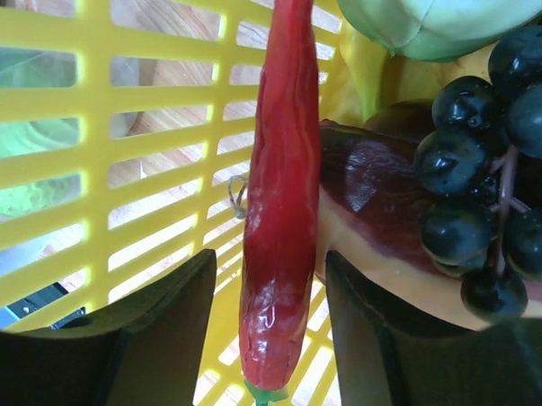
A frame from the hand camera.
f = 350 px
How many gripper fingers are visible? Two
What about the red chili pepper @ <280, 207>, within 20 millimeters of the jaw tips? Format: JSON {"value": false}
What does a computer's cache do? It keeps frequently used data close at hand so it can be accessed faster.
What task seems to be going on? Picking or placing a pepper
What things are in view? A red chili pepper, dark grapes, a pale green vegetable, other produce, a yellow slatted basket and a black gripper.
